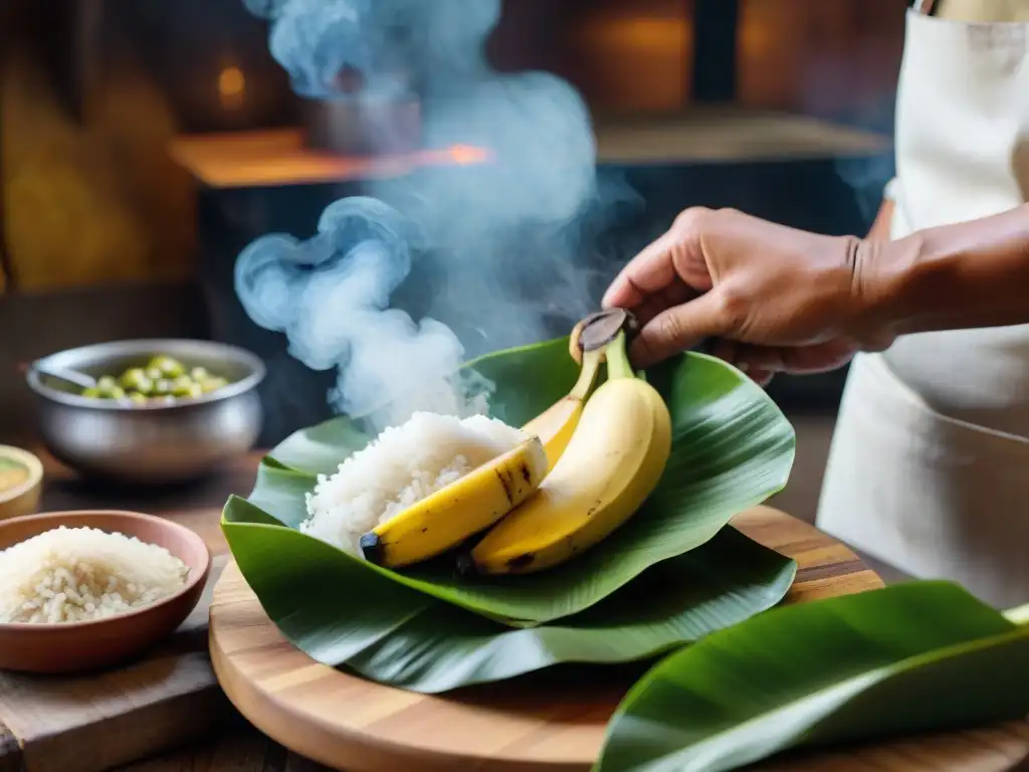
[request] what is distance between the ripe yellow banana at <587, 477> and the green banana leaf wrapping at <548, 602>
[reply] ~8.6 centimeters
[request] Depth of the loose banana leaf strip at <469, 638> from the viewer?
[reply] 94.3 centimeters, roughly.
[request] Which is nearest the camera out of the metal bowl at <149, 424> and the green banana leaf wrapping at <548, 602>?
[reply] Should be the green banana leaf wrapping.
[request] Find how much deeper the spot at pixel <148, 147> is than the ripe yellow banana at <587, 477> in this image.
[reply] by 66.4 centimeters
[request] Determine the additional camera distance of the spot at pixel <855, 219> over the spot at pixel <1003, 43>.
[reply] 67.0 centimeters.
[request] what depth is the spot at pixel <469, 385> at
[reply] Maybe 119.3 centimeters.
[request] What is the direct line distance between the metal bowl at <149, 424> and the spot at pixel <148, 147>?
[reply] 51.6 centimeters
